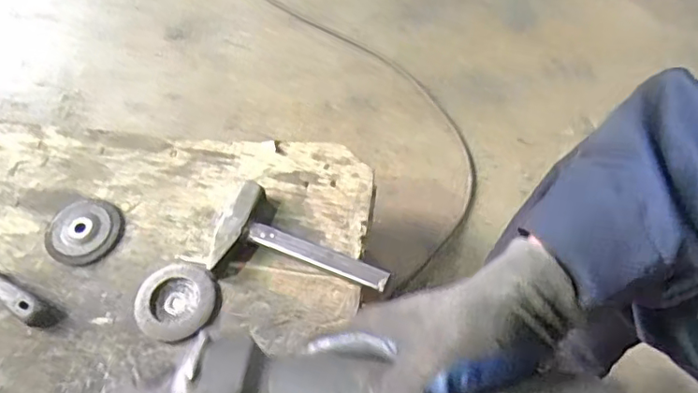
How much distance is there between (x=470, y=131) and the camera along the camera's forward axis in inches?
40.80

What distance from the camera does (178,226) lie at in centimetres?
77.9

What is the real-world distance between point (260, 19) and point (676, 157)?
1.083 metres

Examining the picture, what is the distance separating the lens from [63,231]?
0.770 m

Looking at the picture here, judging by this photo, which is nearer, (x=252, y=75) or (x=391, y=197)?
(x=391, y=197)

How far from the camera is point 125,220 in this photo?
0.789 meters

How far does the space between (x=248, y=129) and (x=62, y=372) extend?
529 millimetres

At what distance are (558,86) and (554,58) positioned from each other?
0.234 ft

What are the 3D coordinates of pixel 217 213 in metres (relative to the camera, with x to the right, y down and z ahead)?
(-0.178, 0.023, 0.781)

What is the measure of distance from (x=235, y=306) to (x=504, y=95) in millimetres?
668

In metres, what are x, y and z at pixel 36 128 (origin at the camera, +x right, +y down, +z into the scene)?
(-0.481, -0.104, 0.888)

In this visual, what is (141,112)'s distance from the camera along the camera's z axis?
1117 millimetres

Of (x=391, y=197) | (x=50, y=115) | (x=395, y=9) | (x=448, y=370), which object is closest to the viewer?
(x=448, y=370)

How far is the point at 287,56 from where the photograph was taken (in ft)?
3.891

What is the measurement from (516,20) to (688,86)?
0.929 meters

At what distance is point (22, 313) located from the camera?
2.282ft

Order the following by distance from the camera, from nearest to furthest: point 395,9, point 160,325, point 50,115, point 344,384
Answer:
1. point 344,384
2. point 160,325
3. point 50,115
4. point 395,9

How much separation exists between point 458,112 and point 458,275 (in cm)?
33.8

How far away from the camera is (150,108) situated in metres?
1.123

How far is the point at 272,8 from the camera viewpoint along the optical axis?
1.300 metres

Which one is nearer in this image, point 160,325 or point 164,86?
point 160,325

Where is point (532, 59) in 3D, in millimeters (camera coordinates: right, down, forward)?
(362, -270, 1137)

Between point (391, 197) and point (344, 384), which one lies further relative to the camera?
point (391, 197)
